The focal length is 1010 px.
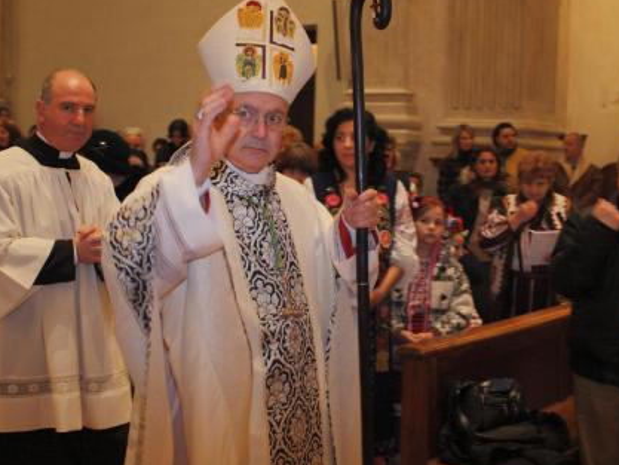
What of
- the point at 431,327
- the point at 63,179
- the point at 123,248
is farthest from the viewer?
the point at 431,327

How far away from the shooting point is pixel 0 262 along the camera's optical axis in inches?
137

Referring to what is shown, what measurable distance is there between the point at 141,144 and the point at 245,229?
8.21m

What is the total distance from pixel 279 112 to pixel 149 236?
49cm

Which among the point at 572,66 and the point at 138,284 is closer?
the point at 138,284

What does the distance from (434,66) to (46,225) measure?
694cm

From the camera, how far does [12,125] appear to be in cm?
1032

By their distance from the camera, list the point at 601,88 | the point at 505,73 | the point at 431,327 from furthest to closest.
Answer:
the point at 601,88 > the point at 505,73 > the point at 431,327

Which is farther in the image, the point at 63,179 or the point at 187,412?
the point at 63,179

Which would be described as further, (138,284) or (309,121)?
(309,121)

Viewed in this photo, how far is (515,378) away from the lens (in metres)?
4.63

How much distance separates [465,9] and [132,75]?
4638 millimetres

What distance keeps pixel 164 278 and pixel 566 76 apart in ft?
33.4

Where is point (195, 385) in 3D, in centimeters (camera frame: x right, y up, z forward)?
(-29, -39, 259)

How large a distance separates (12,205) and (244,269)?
1.27m

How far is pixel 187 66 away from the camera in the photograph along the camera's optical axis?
1214 cm

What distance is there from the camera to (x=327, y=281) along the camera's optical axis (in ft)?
9.51

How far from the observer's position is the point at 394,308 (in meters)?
4.59

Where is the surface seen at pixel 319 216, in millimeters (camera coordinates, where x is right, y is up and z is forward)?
(30, 48, 2956)

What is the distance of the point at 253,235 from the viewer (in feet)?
8.92

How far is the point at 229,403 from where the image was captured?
260cm

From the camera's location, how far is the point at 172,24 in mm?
12199

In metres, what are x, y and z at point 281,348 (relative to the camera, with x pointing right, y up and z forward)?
(-0.07, -0.31, 2.69)
